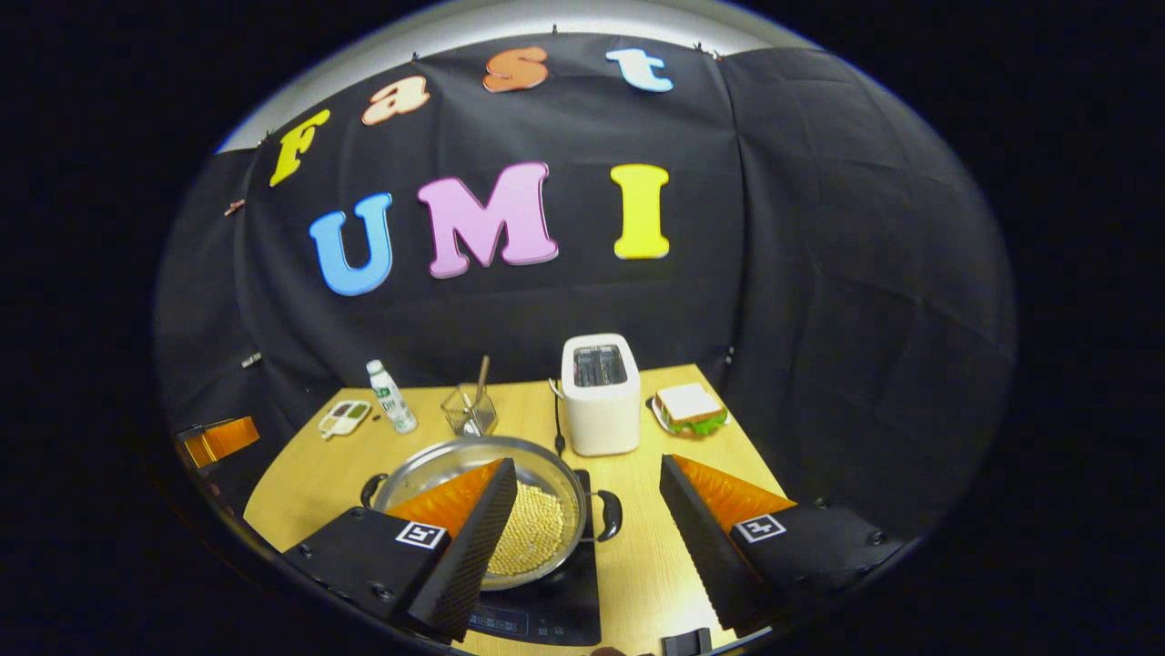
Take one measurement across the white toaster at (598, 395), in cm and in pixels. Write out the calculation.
True size ≈ 11.7 cm
Opposite edges: (563, 398), (640, 392)
Size in pixels = √((640 - 563)² + (398 - 392)²) = 77 px
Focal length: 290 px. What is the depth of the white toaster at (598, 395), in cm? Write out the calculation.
Depth = focal length · true size / size in pixels = 290 · 11.7 / 77 = 44.1 cm
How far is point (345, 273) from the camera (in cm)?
64.9
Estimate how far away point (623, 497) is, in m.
0.391
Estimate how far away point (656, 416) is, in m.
0.569
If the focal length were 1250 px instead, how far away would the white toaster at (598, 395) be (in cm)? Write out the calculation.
Depth = focal length · true size / size in pixels = 1250 · 11.7 / 77 = 189.9 cm
